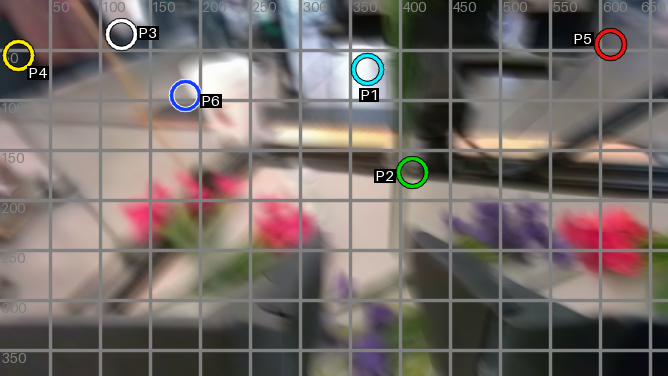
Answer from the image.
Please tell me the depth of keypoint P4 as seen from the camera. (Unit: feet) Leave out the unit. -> 12.4
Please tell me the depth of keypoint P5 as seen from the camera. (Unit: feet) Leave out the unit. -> 11.7
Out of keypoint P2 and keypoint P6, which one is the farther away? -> keypoint P6
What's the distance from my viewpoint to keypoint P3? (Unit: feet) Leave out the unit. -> 14.1
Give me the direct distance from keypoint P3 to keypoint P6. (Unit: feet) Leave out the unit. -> 5.3
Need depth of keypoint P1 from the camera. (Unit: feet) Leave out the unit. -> 12.4
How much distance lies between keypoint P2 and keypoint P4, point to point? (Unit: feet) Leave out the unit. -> 16.8
